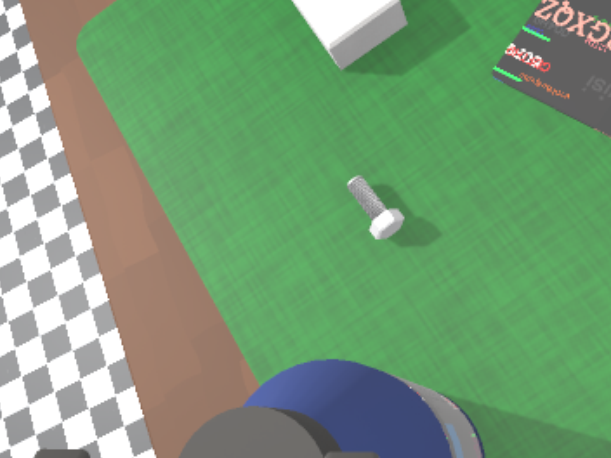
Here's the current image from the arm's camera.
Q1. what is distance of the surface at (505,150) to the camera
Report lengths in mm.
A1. Around 285 millimetres.

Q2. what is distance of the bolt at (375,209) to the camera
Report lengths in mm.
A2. Around 285 millimetres.

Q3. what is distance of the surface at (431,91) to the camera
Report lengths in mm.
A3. Around 302 millimetres.

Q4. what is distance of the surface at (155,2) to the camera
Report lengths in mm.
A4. Around 364 millimetres.

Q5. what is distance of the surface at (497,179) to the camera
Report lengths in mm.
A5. Around 283 millimetres.

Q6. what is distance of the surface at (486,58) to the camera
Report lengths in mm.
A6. Around 298 millimetres.

